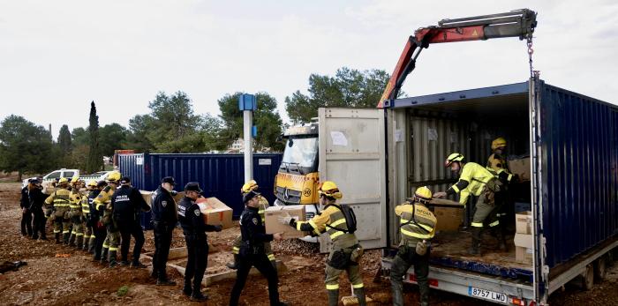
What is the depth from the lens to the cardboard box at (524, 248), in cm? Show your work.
Opposite edges: (523, 233), (523, 263)
Actual span across the view ≈ 37.4 cm
Span in the image = 263 - 233 = 30 px
Focal length ≈ 440 px
Distance from the camera = focal length × actual span / span in the image = 440 × 37.4 / 30 = 548.5 cm
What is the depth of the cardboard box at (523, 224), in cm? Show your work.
Opposite edges: (524, 211), (524, 234)
Actual span across the view ≈ 28.3 cm
Span in the image = 234 - 211 = 23 px
Distance from the camera = focal length × actual span / span in the image = 440 × 28.3 / 23 = 541.4 cm
